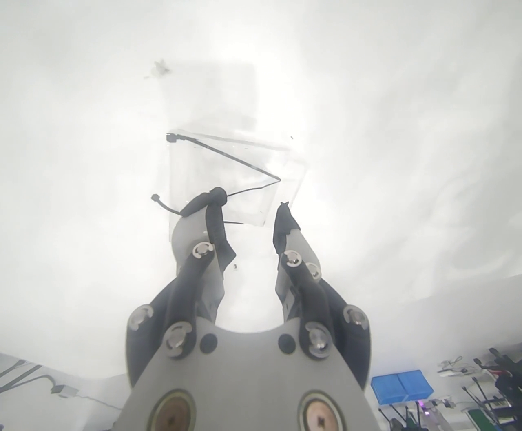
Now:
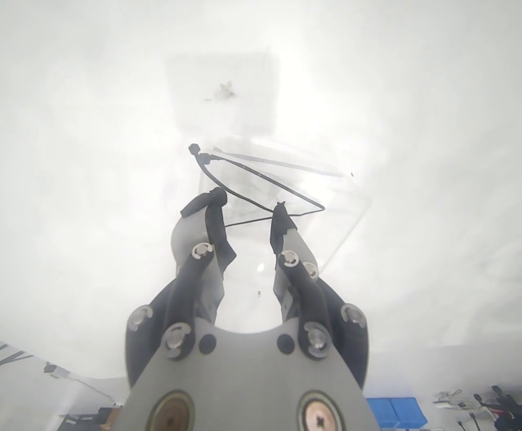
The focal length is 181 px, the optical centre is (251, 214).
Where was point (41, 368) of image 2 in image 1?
[49, 389]
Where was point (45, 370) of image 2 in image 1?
[53, 391]
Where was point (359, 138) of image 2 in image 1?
[295, 109]
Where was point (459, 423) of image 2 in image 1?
[463, 388]
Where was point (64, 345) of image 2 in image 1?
[61, 347]
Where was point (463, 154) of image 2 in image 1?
[387, 115]
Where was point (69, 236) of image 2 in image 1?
[48, 232]
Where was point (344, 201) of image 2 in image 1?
[295, 169]
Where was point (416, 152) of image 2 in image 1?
[347, 116]
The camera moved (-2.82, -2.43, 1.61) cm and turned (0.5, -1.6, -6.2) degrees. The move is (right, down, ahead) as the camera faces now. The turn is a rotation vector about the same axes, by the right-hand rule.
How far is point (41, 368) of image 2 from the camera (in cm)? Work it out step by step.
Match in image 1: (49, 389)
Lens distortion: small
With the camera's turn undone = (49, 389) rotated by (-0.5, 1.6, 6.2) degrees = (41, 364)
Disparity in y = 364 - 368 = -4 px, too small to triangulate
Depth: about 224.0 cm
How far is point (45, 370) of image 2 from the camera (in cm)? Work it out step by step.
Match in image 1: (53, 391)
Lens distortion: small
With the camera's turn undone = (53, 391) rotated by (-0.5, 1.6, 6.2) degrees = (45, 367)
Disparity in y = 367 - 370 = -3 px, too small to triangulate
Depth: about 221.4 cm
